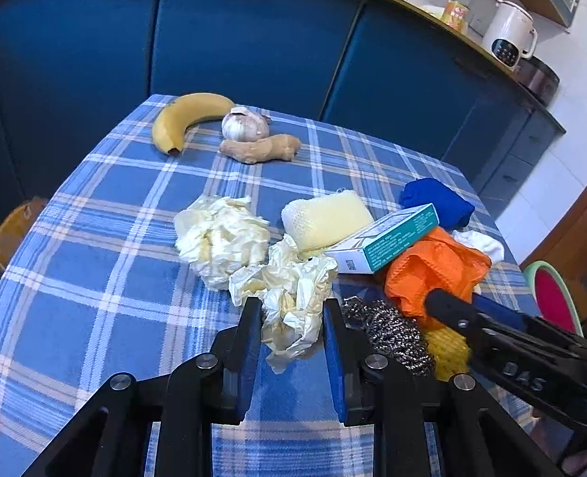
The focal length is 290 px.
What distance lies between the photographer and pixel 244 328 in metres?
0.095

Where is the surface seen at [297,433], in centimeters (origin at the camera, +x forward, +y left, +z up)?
(13.7, -0.2, -11.1)

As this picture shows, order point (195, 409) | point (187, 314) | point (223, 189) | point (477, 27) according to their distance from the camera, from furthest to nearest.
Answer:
point (477, 27), point (223, 189), point (187, 314), point (195, 409)

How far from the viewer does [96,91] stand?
1.342ft

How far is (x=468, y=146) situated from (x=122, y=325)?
40.80 inches

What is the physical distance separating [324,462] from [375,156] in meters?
0.372

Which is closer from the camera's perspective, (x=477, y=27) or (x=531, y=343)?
(x=531, y=343)

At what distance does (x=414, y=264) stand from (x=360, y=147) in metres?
0.262

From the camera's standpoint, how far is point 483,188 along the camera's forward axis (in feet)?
3.440

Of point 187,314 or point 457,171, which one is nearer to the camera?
point 187,314

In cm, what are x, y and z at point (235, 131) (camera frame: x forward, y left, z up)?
(29.9, 6.4, 11.8)

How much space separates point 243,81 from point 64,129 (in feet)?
1.316

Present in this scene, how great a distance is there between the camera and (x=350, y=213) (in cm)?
24.8

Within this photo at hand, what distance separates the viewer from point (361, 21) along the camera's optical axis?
45.4 cm

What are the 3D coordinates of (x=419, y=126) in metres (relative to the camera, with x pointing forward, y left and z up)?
(0.706, -0.351, 0.312)

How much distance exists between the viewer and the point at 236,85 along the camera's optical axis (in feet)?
1.668

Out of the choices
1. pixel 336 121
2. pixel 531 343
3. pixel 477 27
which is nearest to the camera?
pixel 531 343

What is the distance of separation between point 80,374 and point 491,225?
0.503 metres

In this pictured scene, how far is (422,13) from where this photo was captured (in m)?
0.437

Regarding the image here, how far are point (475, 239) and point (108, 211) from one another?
1.105 ft

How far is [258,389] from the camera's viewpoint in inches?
5.94

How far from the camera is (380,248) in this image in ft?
0.617

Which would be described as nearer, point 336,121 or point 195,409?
point 195,409
